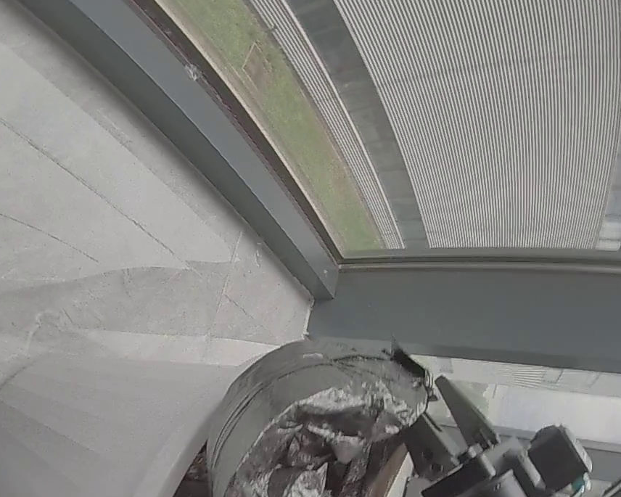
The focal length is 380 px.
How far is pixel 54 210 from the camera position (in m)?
0.287

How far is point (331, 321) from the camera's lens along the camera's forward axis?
0.710 meters

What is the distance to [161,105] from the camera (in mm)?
382

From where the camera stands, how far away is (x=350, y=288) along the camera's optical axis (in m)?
0.730

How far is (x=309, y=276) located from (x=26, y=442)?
0.548 metres

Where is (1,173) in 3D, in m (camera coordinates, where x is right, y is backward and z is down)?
(-0.242, -0.243, -0.078)

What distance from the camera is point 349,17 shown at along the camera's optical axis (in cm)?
37.9

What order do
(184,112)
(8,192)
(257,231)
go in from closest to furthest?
(8,192)
(184,112)
(257,231)

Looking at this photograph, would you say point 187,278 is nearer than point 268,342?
Yes

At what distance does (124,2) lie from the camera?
1.071ft

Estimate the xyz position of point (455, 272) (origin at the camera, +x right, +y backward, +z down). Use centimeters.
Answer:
(25.6, -68.8, 3.4)

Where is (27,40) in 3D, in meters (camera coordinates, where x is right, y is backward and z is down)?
(-0.232, -0.267, -0.210)

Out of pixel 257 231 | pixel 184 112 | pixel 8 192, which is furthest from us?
pixel 257 231

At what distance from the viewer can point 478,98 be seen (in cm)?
43.8

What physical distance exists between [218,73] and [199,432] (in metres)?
0.426

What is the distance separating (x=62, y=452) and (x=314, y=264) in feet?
1.782

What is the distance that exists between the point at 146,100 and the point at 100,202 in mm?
125

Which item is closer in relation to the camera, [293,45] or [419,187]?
[293,45]

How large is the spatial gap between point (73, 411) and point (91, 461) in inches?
1.78

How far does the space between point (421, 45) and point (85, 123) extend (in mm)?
345

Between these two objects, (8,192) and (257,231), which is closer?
(8,192)

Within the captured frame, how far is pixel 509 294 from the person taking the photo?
2.085 feet

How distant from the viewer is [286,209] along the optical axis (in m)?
0.579
